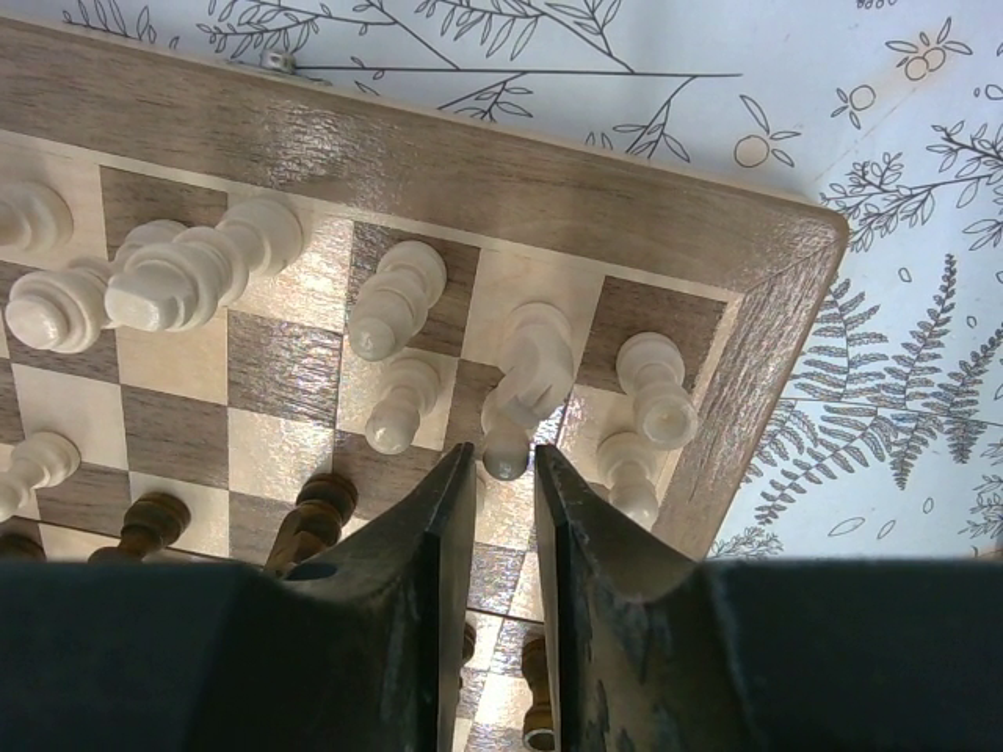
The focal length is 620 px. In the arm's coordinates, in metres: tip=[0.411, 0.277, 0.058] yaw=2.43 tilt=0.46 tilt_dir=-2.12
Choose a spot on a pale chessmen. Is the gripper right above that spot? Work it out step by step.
Pale chessmen: pixel (649, 361)
Spot straight below the gripper: (500, 462)
Error right in the image ≈ 0.035 m
Error up in the image ≈ 0.024 m
Image right, in the arm's axes = (cos(yaw), sin(yaw)) = (cos(2.43), sin(2.43)) = (-0.757, 0.653)
Image up, in the arm's axes = (-sin(yaw), cos(yaw)) = (-0.653, -0.757)
Move = error right × image right + error up × image up = 0.035 × (-0.757, 0.653) + 0.024 × (-0.653, -0.757) = (-0.042, 0.005) m
Goal = tip + move = (0.411, 0.277) + (-0.042, 0.005) = (0.369, 0.282) m
Length of the move = √((-0.042)² + 0.005²) = 0.042 m
Lined up (within 0.02 m)? 0.042 ≥ 0.02, so no
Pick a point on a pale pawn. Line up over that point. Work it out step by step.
Pale pawn: pixel (395, 301)
Spot straight below the gripper: (500, 462)
Error right in the image ≈ -0.018 m
Error up in the image ≈ 0.044 m
Image right, in the arm's axes = (cos(yaw), sin(yaw)) = (cos(2.43), sin(2.43)) = (-0.757, 0.653)
Image up, in the arm's axes = (-sin(yaw), cos(yaw)) = (-0.653, -0.757)
Move = error right × image right + error up × image up = -0.018 × (-0.757, 0.653) + 0.044 × (-0.653, -0.757) = (-0.015, -0.045) m
Goal = tip + move = (0.411, 0.277) + (-0.015, -0.045) = (0.396, 0.232) m
Length of the move = √((-0.015)² + (-0.045)²) = 0.047 m
Lined up before moving (within 0.02 m)? 0.047 ≥ 0.02, so no
